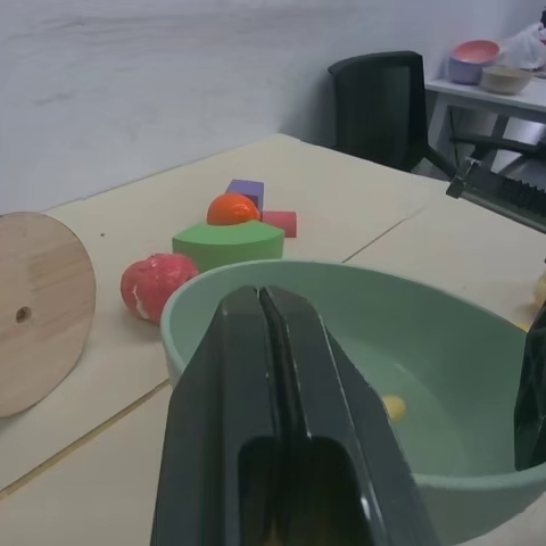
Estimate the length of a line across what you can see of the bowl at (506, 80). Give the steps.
Real size ≈ 11.0 cm
Edges: (482, 77), (527, 84)
Size in pixels = sqrt((527 - 482)^2 + (84 - 77)^2) = 46 px
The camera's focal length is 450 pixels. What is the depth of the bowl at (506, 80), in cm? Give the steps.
Depth = focal length * real size / size in pixels = 450 * 11.0 / 46 = 107.6 cm
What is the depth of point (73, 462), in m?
0.29
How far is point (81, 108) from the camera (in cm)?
61.6
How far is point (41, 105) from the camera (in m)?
0.58
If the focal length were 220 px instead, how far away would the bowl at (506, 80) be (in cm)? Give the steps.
Depth = focal length * real size / size in pixels = 220 * 11.0 / 46 = 52.6 cm
